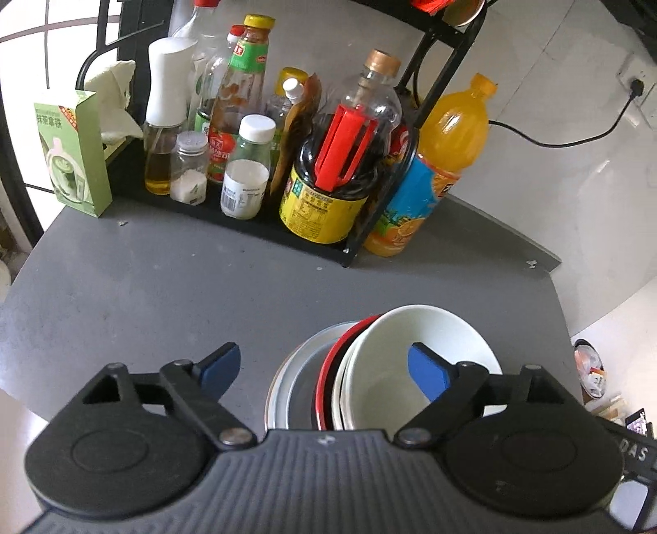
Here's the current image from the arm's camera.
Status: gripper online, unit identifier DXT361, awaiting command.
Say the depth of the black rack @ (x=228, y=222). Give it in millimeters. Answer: 367
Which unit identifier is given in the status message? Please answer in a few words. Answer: DXT361
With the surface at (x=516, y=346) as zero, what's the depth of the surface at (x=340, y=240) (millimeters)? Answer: -60
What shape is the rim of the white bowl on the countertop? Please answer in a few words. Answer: Round
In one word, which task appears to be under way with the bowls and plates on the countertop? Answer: Stacking
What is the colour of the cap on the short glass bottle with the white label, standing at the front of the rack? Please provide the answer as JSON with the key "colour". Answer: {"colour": "white"}
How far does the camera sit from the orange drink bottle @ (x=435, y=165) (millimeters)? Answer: 311
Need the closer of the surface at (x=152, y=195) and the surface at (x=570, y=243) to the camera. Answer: surface at (x=152, y=195)
